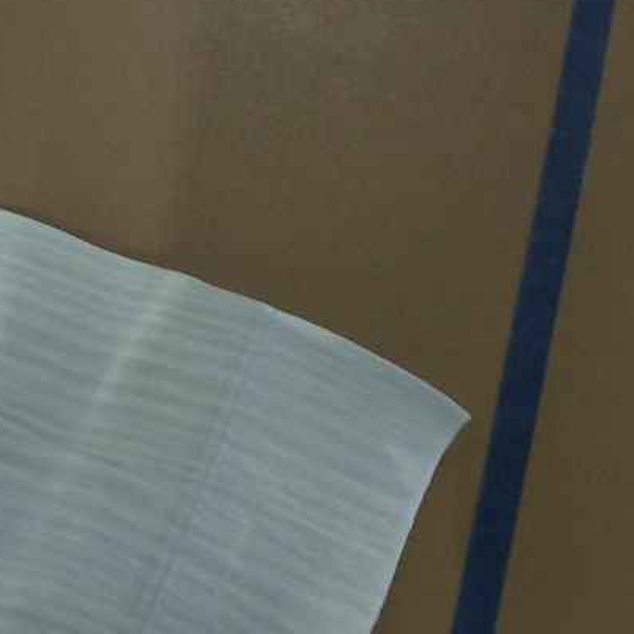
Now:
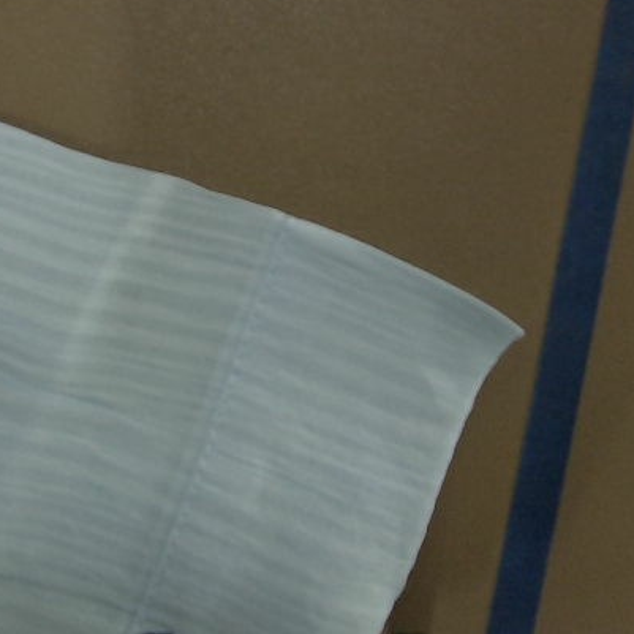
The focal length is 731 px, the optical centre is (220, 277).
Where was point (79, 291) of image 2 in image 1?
[99, 366]
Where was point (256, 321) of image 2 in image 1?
[247, 398]
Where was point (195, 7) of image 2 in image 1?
[208, 138]
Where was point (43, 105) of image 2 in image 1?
[80, 210]
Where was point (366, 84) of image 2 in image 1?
[345, 205]
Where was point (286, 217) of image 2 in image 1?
[276, 311]
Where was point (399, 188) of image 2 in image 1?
[370, 292]
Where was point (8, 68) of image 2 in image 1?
[53, 180]
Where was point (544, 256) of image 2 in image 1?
[492, 355]
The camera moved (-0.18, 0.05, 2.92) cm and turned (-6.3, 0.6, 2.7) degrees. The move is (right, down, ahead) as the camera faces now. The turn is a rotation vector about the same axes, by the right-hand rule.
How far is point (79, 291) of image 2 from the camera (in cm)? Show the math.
Same point in image 1: (99, 366)
Lens distortion: small
Without the rotation = (99, 366) rotated by (6.3, -0.6, -2.7) degrees = (94, 291)
Shift in x = 94 − 79 = 15 px
Pixels from centre = 94 − 220 = -126 px
Depth = (focal length × move right − pixels from centre × move ahead) ÷ shift = (731 × (-0.18) − (-126) × 2.92) ÷ 15 = (-131.58 − (-367.92)) ÷ 15 = 236.34 ÷ 15 = 15.8 cm
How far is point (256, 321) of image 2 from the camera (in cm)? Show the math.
Same point in image 1: (247, 398)
Lens distortion: small
Without the rotation = (247, 398) rotated by (6.3, -0.6, -2.7) degrees = (243, 315)
Shift in x = 243 − 256 = -13 px
Pixels from centre = 243 − 220 = 23 px
Depth = (focal length × move right − pixels from centre × move ahead) ÷ shift = (731 × (-0.18) − 23 × 2.92) ÷ (-13) = (-131.58 − 67.16) ÷ (-13) = -198.74 ÷ (-13) = 15.3 cm
